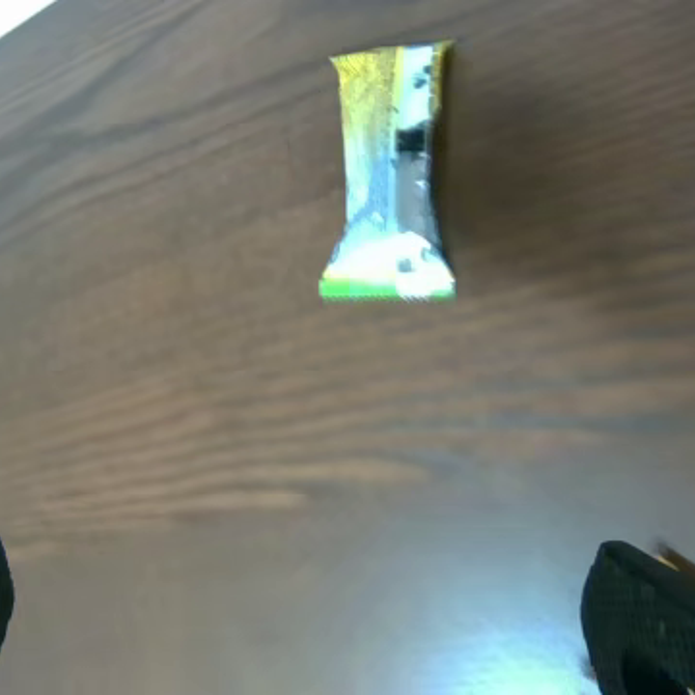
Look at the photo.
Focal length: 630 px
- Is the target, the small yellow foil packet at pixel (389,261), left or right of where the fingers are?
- right
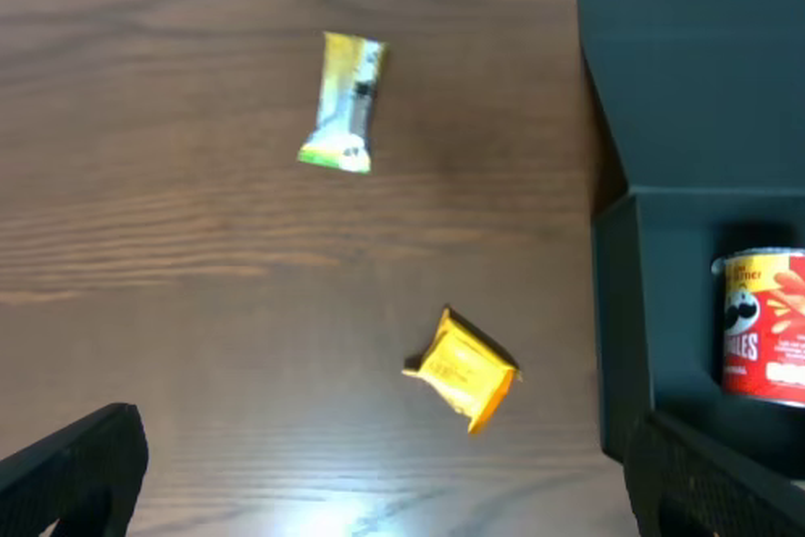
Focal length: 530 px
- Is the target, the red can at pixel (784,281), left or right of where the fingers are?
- right
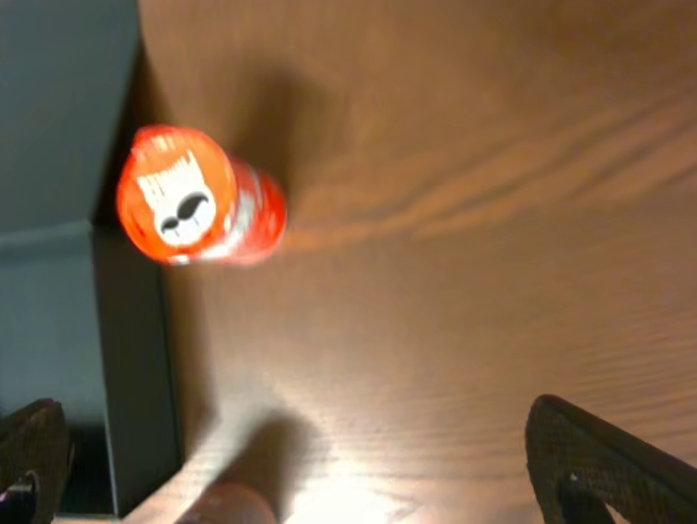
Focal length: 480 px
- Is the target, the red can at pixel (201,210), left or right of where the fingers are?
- left
